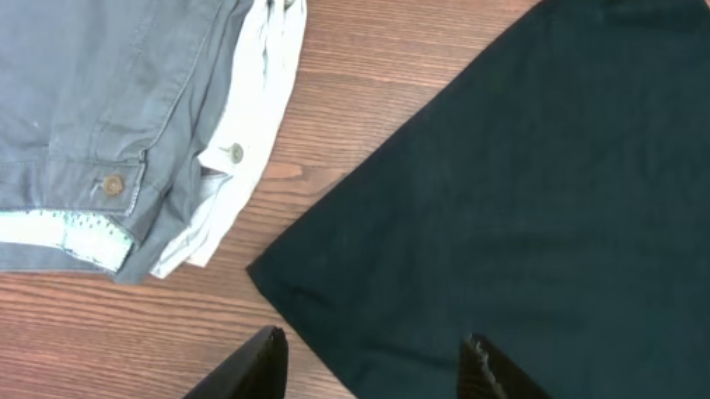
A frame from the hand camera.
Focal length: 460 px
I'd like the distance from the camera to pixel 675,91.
approx. 41 centimeters

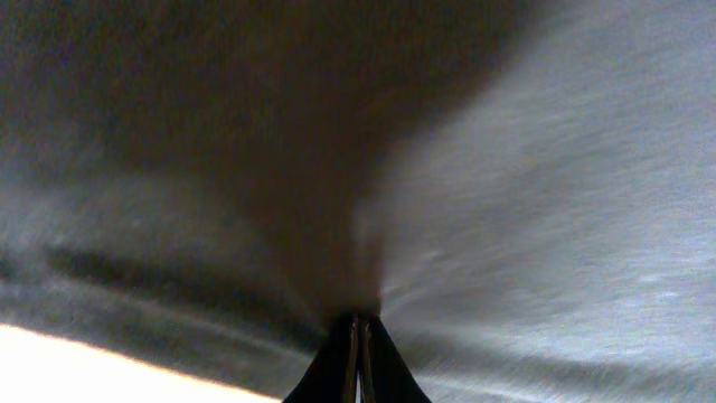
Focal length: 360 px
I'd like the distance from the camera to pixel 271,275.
approx. 9 centimeters

